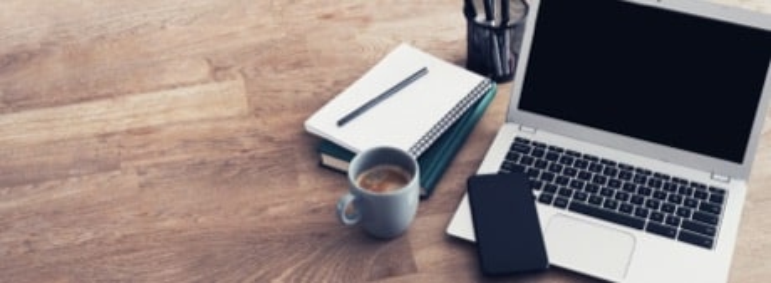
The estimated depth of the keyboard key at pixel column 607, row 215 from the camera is 180.0 centimeters.
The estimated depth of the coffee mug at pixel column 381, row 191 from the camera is 178.2 centimeters.
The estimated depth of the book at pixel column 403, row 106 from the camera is 193.9 centimeters.
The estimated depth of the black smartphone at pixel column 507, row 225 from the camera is 178.7 centimeters.
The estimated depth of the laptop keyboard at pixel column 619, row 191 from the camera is 182.7 centimeters.
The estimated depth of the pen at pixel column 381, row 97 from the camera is 194.8 centimeters.
